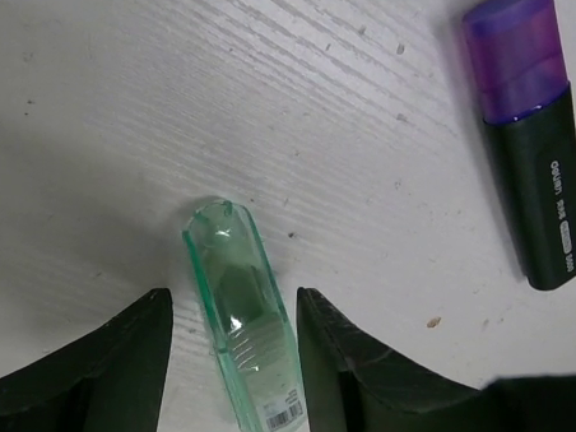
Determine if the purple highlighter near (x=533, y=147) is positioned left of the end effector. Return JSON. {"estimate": false}
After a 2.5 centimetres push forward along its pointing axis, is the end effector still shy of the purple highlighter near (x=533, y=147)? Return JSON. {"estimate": true}
